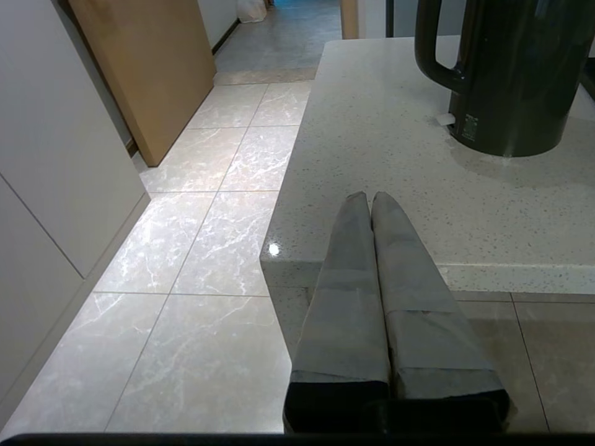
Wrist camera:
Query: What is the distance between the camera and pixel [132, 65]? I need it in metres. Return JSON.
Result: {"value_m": 1.69}
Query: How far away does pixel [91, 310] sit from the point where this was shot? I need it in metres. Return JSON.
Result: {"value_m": 1.28}
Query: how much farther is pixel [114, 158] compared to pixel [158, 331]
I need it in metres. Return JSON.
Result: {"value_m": 0.31}
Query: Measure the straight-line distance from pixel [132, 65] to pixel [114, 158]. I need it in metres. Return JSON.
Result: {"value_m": 0.45}
